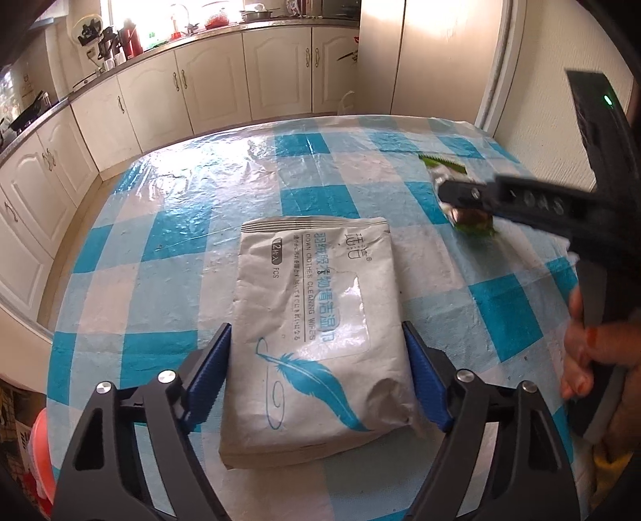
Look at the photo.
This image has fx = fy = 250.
I'd like to know the distance between the surface at <369, 374> and the surface at <172, 377>.
(a) 4.9 centimeters
(b) 3.3 centimeters
(c) 10.9 centimeters
(d) 7.3 centimeters
(d) 7.3 centimeters

I'd like to know the distance between the surface at <225, 126> and the surface at <316, 384>.
(a) 44.0 centimeters
(b) 169.1 centimeters
(c) 22.4 centimeters
(d) 86.2 centimeters
(b) 169.1 centimeters

I'd like to know the distance between the surface at <266, 349> and the surface at <324, 367>.
(a) 5.8 centimeters
(b) 2.7 centimeters
(b) 2.7 centimeters

How far does the surface at <225, 126> lie from the point of view of this shot?
(a) 272.5 centimeters
(b) 136.0 centimeters
(b) 136.0 centimeters

Please tell me the depth of the surface at <172, 377> as seen from the camera.
(a) 6.6 centimeters
(b) 10.1 centimeters
(a) 6.6 centimeters

